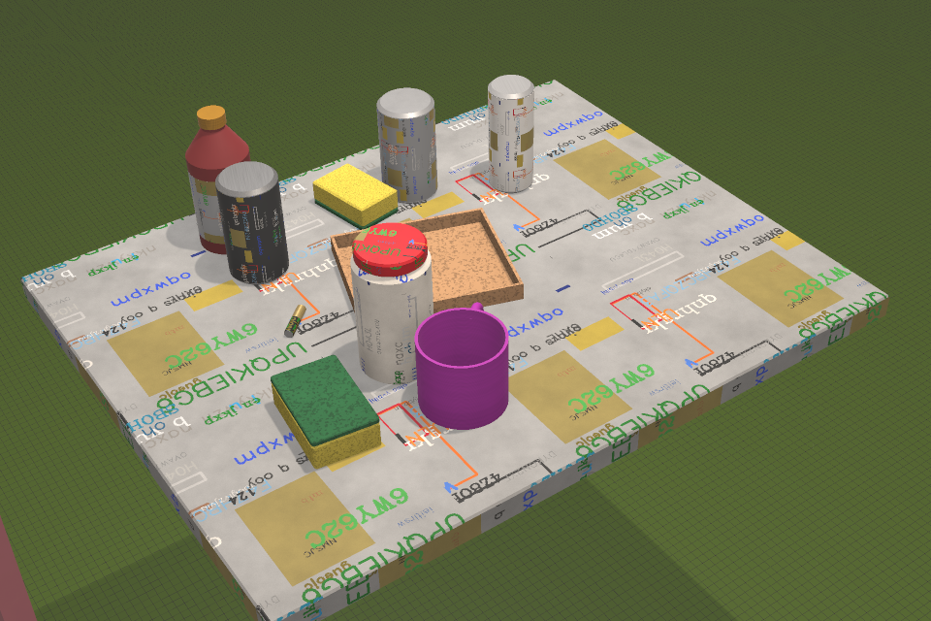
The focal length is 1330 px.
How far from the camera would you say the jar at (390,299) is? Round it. 1.2 m
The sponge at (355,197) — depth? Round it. 1.5 m
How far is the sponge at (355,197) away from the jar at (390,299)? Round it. 0.3 m
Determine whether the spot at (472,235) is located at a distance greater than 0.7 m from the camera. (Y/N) Y
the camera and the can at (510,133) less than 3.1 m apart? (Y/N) Y
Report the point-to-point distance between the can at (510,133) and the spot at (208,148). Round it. 0.3 m
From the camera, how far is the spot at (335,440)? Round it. 1.2 m
